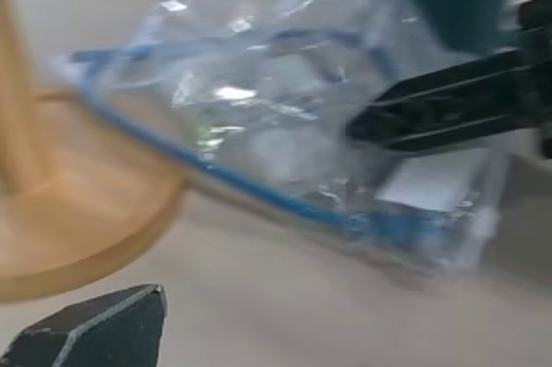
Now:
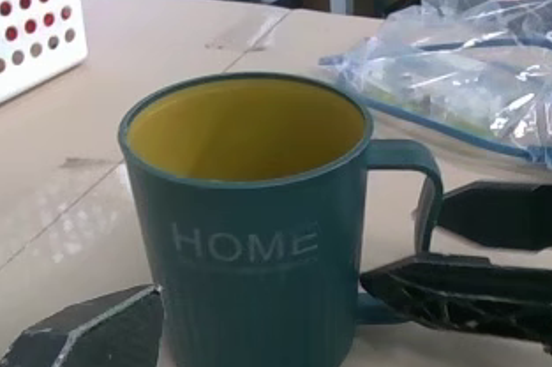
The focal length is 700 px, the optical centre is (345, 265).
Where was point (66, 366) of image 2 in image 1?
on the gripper
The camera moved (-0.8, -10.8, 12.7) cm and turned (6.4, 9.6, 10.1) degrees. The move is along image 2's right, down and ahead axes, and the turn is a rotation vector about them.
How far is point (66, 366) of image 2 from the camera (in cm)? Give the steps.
In image 1: it moves with the camera, so can't triangulate
Depth by eye ≈ 6.9 cm
